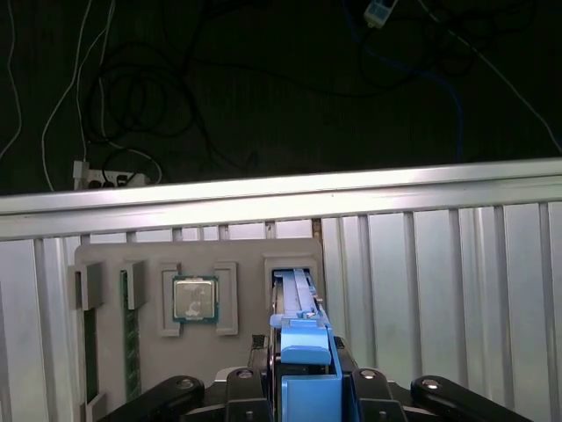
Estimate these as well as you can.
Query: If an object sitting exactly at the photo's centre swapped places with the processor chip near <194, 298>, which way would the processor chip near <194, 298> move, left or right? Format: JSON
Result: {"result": "right"}
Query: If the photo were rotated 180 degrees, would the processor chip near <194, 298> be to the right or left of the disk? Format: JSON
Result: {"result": "right"}
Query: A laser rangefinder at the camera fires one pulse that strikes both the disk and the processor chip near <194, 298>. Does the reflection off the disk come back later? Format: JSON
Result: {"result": "no"}
